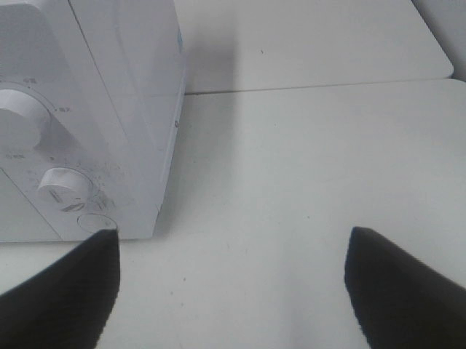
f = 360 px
<question>How far forward until the jaws are level with the microwave at 92,69? A rough figure will do.</question>
<answer>Approx. 15 cm</answer>
<question>How far forward until the jaws are level with the round button at 25,118? A rough figure will do.</question>
<answer>Approx. 12 cm</answer>
<question>distance left right from fingers to the microwave at 92,69? A rough figure will do.</question>
<answer>9 cm left</answer>
